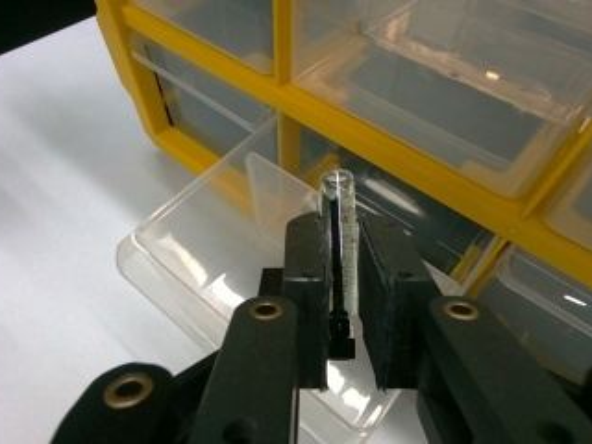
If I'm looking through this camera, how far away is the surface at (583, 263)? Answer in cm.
~13.9 cm
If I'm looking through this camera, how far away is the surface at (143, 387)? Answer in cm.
~5.9 cm
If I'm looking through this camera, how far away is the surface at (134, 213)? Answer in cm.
~29.7 cm
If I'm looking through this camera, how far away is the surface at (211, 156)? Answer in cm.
~29.5 cm
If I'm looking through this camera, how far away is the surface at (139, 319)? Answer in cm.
~25.1 cm
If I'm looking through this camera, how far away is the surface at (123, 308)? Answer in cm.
~25.5 cm
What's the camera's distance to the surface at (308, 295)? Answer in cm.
~7.8 cm
